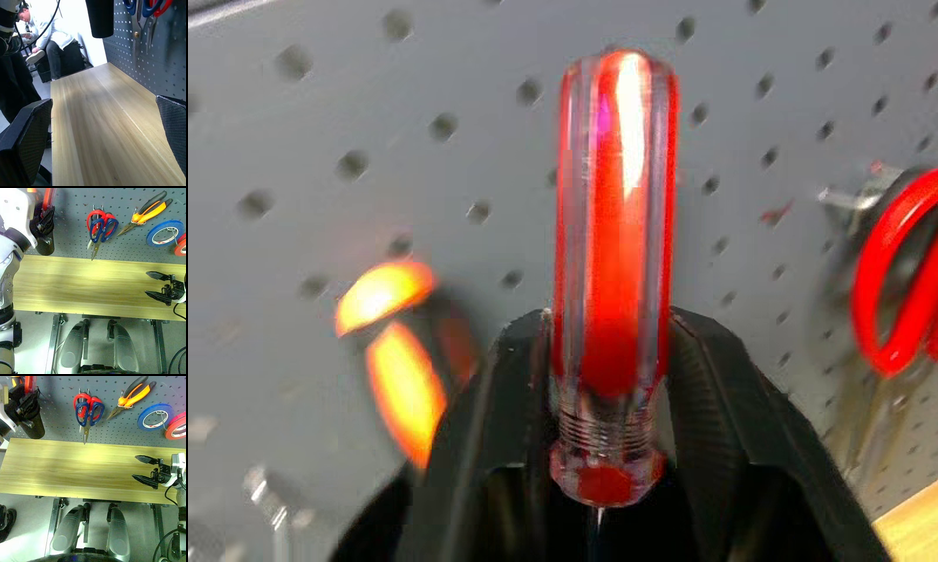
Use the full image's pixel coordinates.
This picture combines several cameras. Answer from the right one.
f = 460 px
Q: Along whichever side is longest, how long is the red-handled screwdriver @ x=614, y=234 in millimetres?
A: 85 mm.
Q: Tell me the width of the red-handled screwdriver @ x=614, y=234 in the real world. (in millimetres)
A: 22 mm.
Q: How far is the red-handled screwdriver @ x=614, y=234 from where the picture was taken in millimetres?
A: 79 mm.
